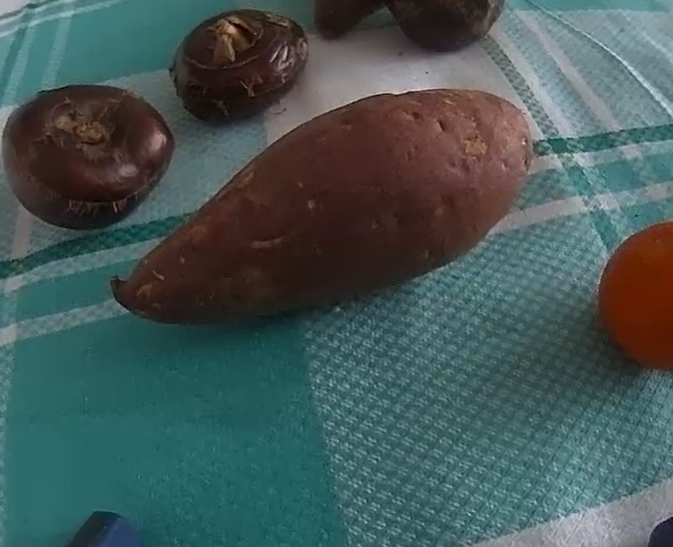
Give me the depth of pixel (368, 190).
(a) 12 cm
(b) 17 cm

a

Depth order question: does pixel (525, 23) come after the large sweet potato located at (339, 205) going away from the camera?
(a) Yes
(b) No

a

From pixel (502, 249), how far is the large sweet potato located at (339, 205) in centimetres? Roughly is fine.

5 cm

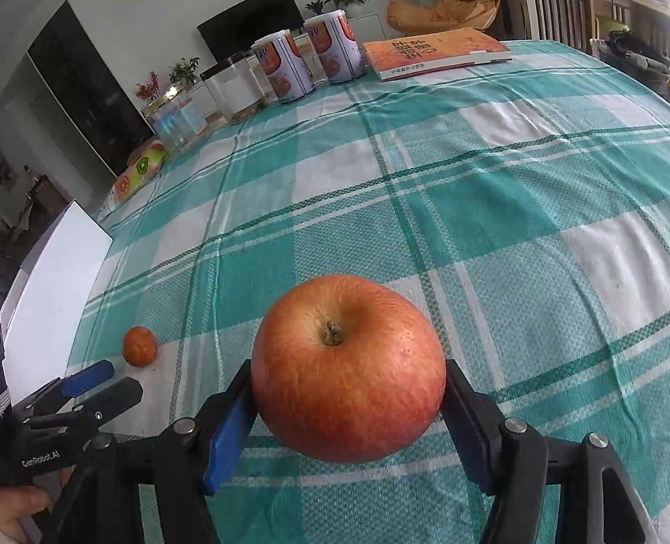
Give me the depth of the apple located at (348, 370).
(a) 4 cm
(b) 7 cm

b

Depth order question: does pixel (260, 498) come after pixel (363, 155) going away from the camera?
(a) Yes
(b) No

b

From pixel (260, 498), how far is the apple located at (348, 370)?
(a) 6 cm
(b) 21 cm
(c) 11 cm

c

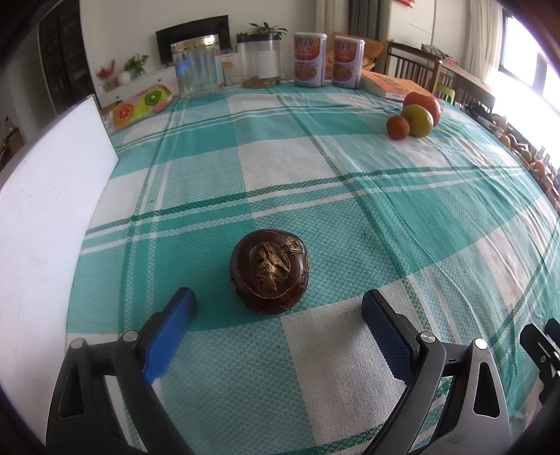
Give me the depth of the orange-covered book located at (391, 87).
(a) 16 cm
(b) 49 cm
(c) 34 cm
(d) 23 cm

c

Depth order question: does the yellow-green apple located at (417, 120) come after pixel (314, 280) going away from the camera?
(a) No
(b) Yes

b

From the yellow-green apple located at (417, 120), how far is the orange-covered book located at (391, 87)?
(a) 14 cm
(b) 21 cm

b

